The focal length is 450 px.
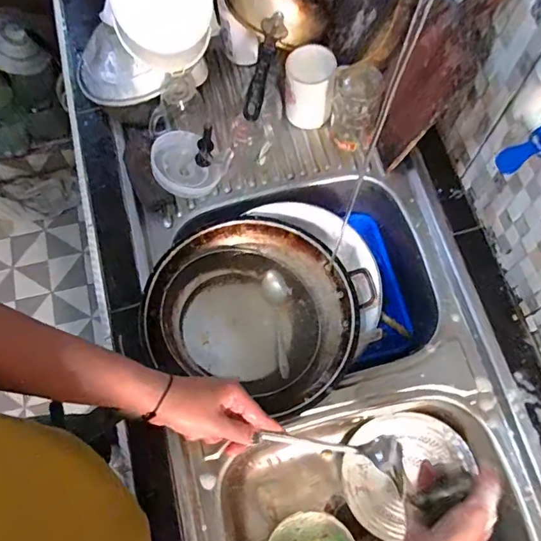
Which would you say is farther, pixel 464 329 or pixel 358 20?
pixel 358 20

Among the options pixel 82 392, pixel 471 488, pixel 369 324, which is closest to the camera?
pixel 82 392

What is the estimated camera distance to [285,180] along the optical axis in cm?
80.1

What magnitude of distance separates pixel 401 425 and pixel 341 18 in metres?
0.69

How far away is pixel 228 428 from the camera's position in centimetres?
43.3

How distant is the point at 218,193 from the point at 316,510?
1.855 ft

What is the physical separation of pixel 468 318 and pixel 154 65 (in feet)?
2.14

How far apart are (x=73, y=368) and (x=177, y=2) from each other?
22.39 inches

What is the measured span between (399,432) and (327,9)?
68.9 cm

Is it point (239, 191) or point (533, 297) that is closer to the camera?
point (533, 297)

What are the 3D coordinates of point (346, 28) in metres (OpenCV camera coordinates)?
(0.127, -0.398, 0.817)

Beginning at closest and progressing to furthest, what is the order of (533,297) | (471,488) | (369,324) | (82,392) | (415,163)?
(82,392), (471,488), (533,297), (369,324), (415,163)

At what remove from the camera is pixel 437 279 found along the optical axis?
0.71m

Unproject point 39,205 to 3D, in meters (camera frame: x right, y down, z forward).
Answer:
(-0.916, -0.243, 1.795)

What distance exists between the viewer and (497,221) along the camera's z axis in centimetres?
69.2

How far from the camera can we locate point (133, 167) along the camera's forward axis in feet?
2.54

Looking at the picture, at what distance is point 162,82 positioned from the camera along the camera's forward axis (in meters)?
0.79

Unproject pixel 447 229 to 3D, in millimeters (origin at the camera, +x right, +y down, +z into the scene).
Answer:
(291, -61, 757)

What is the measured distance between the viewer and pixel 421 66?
0.71 metres

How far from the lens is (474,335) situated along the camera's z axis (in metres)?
0.67

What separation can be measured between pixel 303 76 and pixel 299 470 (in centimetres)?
65.0

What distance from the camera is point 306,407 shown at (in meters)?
0.61

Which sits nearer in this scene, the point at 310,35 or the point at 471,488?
the point at 471,488
